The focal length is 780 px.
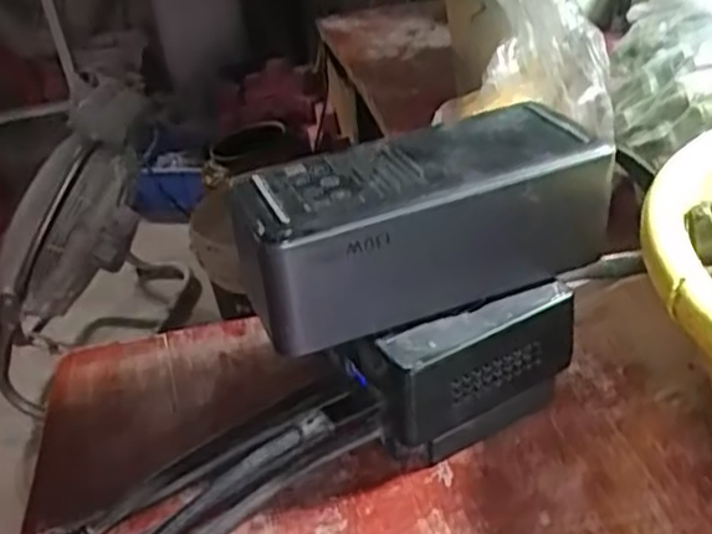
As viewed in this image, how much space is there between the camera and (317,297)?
0.251m

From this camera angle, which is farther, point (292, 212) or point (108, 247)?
point (108, 247)

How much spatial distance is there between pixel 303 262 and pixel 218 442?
93 millimetres

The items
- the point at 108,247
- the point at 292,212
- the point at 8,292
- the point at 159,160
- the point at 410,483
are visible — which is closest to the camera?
the point at 292,212

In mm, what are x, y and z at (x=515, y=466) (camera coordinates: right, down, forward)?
(57, 72, 284)

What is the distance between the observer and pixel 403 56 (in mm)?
791

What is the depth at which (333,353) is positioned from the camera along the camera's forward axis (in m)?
0.303

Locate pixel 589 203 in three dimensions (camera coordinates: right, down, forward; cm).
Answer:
(8.3, -2.3, 28.0)

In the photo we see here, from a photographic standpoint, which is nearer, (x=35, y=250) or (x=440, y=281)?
(x=440, y=281)

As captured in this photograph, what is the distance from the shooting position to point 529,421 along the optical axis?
29.9cm

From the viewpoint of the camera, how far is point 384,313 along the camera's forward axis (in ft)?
0.878

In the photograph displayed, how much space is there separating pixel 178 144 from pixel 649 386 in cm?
203.6

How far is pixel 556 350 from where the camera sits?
0.966 feet

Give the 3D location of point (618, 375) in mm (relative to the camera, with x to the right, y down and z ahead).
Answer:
(105, 44, 318)

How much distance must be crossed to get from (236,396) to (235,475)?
47mm

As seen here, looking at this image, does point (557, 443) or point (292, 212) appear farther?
point (557, 443)

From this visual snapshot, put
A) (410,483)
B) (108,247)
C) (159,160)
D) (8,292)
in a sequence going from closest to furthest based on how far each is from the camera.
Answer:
(410,483) → (8,292) → (108,247) → (159,160)

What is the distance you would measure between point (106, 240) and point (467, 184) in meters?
1.345

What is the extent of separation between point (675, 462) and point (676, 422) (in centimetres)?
2.1

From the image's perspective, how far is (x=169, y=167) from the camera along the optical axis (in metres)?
2.260

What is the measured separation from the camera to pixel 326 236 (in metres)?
0.242

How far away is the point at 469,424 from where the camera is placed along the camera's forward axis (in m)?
0.287

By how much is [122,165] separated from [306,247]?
1.393 metres
